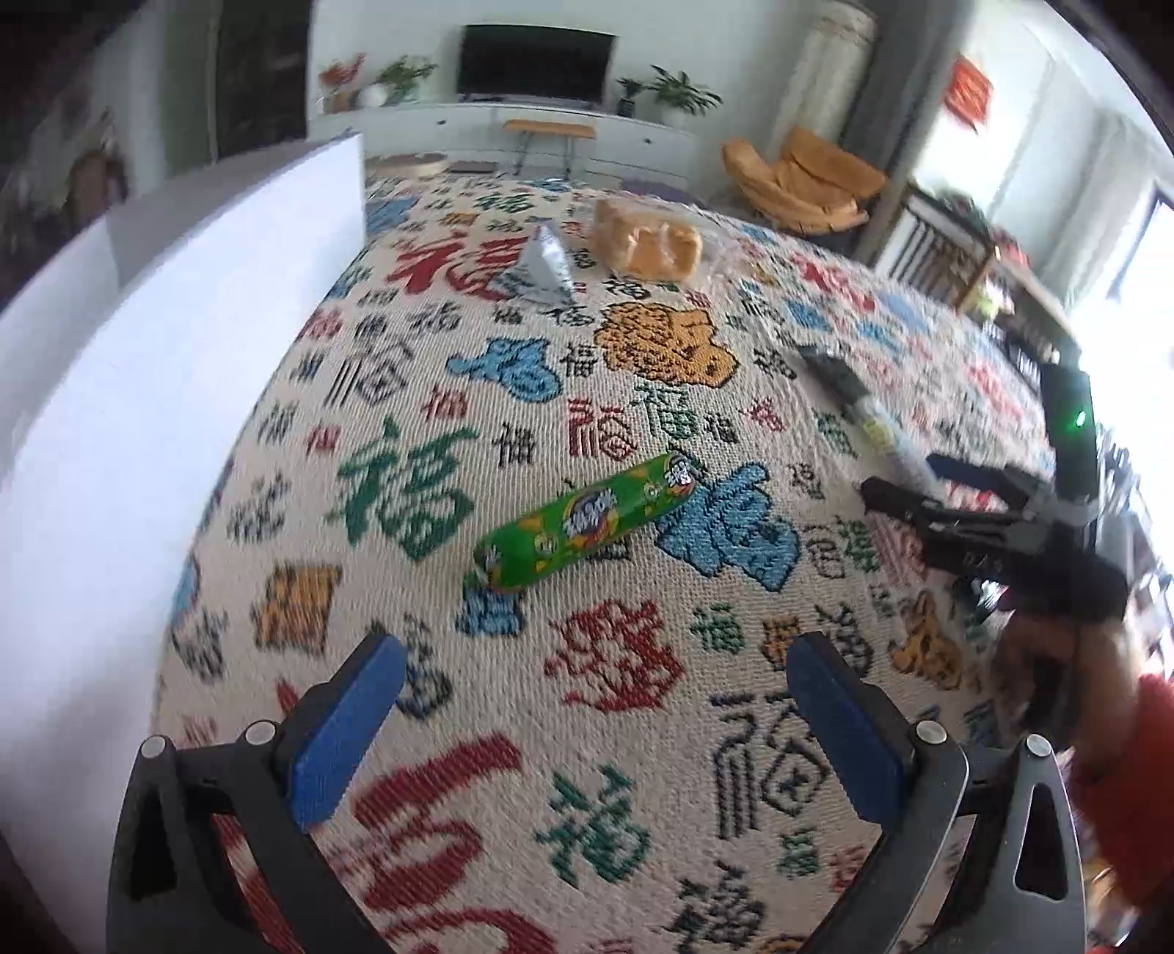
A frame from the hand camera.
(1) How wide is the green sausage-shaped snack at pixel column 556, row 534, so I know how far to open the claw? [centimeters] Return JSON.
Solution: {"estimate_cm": 2.2}
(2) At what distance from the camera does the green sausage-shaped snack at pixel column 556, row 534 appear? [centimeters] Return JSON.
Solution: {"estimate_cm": 15.1}
